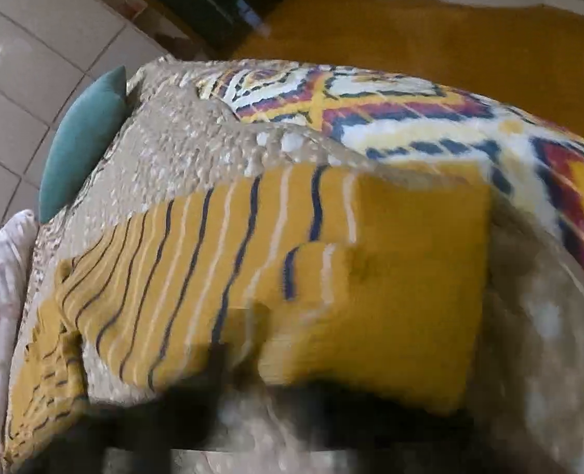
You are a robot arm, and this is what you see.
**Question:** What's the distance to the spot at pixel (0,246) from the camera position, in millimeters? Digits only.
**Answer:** 879

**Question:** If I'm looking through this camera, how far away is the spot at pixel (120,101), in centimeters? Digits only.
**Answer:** 65.1

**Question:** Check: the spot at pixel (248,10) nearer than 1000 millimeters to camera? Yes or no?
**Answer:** no

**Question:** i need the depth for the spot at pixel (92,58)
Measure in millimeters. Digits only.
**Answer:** 1555

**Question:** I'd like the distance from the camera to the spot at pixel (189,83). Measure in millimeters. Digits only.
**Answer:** 448

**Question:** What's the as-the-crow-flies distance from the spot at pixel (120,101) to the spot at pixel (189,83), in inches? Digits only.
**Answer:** 13.3

